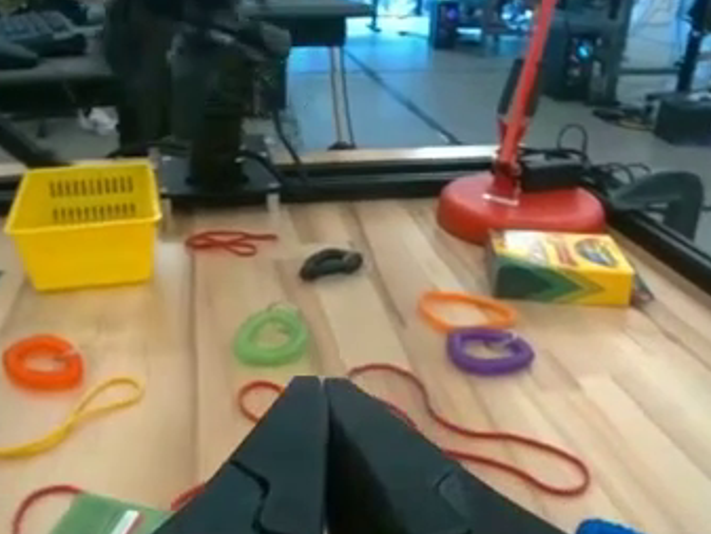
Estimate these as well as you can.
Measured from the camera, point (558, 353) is 0.47 metres away.
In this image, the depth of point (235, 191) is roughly 0.67 metres.
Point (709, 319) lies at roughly 0.52 metres from the camera.
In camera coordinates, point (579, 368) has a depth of 0.45 metres.
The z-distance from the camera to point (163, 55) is 0.48 metres.
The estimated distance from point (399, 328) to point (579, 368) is 0.12 metres.
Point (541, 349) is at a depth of 0.47 metres.
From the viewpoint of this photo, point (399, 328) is 0.48 metres away.
